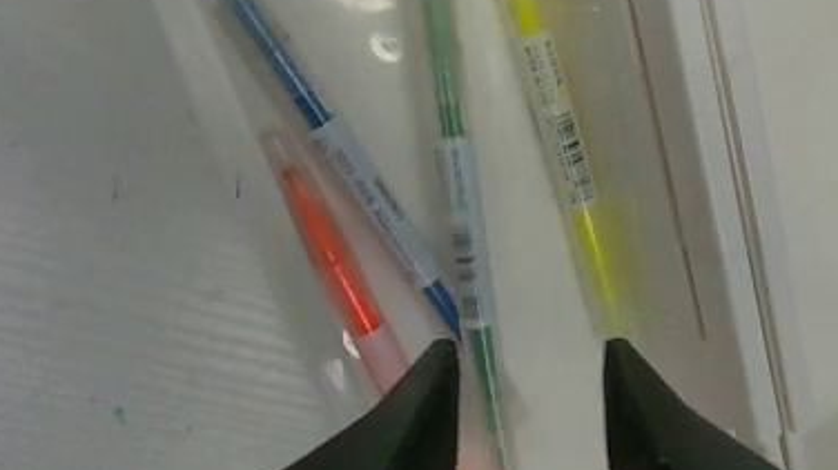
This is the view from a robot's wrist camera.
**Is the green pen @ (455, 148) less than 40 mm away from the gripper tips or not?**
no

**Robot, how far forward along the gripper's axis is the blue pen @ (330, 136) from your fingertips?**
63 mm

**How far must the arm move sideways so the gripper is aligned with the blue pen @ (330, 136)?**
left: 46 mm

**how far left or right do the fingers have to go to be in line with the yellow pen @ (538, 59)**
right: 1 mm

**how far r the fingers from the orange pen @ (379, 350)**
88 mm

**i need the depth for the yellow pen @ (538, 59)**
217 mm

